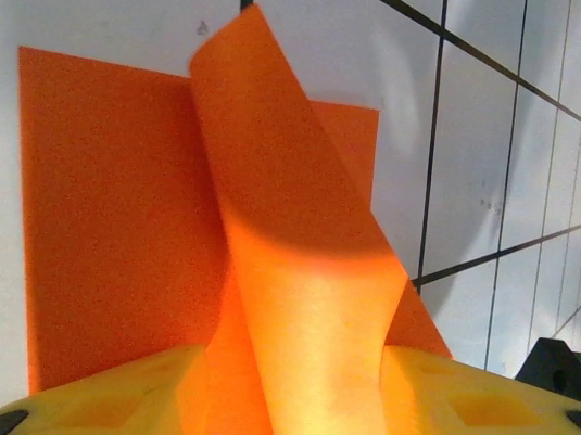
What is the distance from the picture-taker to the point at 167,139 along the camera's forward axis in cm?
8.6

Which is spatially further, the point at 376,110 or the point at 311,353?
the point at 376,110

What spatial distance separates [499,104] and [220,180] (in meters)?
0.193

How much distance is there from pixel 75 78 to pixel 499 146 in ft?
0.713

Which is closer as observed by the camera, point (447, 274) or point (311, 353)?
point (311, 353)

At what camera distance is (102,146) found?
0.076m

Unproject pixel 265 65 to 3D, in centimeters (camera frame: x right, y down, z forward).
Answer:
(-0.5, -3.0, 8.5)

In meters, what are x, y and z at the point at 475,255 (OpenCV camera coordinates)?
(0.095, 0.020, 0.223)

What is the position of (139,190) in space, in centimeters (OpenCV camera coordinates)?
(-2.9, -0.5, 8.3)

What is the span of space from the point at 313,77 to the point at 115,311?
0.076 meters

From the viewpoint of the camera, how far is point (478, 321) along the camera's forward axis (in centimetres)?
24.0

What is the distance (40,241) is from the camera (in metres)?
0.071

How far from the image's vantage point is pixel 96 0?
0.237 ft

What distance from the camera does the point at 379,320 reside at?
8.2 cm

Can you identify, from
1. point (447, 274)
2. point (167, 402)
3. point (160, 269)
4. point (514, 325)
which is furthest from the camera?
point (514, 325)

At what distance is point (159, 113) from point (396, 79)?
3.63 inches

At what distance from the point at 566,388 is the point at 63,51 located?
17.3cm

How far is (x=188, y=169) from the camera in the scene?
90 millimetres

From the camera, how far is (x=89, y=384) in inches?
2.86

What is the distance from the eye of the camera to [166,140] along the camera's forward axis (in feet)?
0.281

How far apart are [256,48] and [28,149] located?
1.82 inches

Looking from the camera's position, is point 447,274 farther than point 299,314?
Yes

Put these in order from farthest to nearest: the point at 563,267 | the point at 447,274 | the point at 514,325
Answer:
the point at 563,267, the point at 514,325, the point at 447,274
